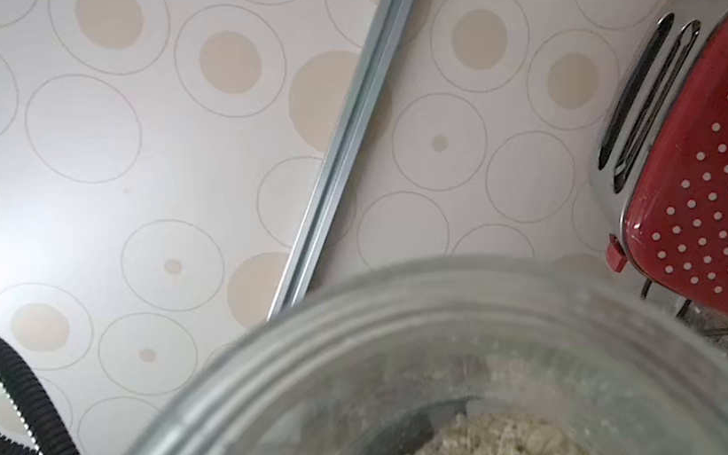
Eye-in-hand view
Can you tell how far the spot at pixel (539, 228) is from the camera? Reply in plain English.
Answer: The camera is separated from the spot at pixel (539, 228) by 0.673 m.
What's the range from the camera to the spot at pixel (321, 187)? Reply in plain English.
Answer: The spot at pixel (321, 187) has a depth from the camera of 0.632 m.
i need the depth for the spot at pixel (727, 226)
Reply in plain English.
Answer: The distance between the lens and the spot at pixel (727, 226) is 0.439 m.
